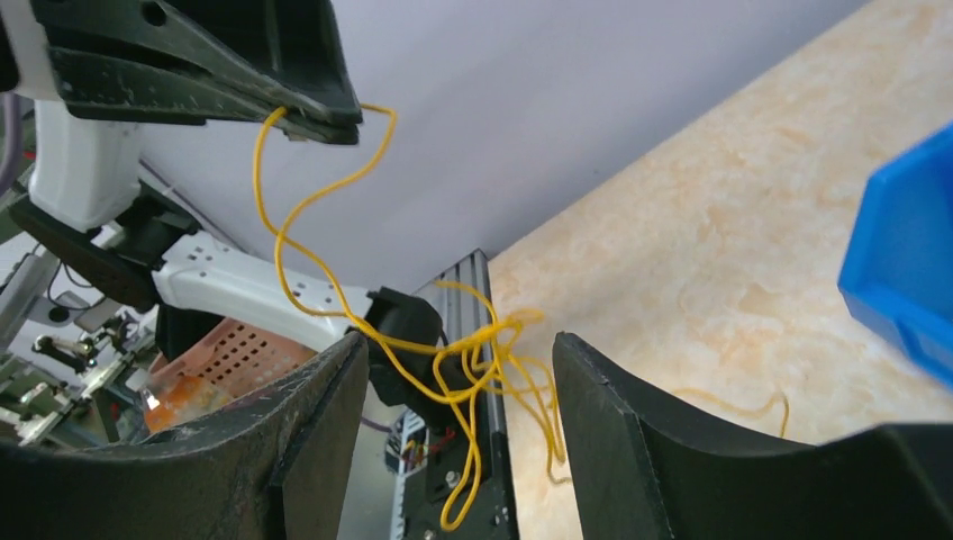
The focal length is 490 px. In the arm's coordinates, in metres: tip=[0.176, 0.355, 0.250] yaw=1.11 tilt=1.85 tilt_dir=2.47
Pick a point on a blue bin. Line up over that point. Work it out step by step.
Blue bin: pixel (895, 284)
Going straight down, the gripper lands: below the image
Error right in the image ~ 0.170 m
Error up in the image ~ 0.112 m
Image right, in the arm's axes = (cos(yaw), sin(yaw)) = (cos(1.11), sin(1.11)) = (0.445, 0.896)
Image up, in the arm's axes = (-sin(yaw), cos(yaw)) = (-0.896, 0.445)
Move = error right * image right + error up * image up = 0.170 * (0.445, 0.896) + 0.112 * (-0.896, 0.445) = (-0.025, 0.202) m
Goal = tip + move = (0.176, 0.355) + (-0.025, 0.202) = (0.151, 0.557) m
Distance to move = sqrt((-0.025)**2 + 0.202**2) = 0.204 m
Lined up before the move (within 0.02 m)? 0.204 >= 0.02, so no
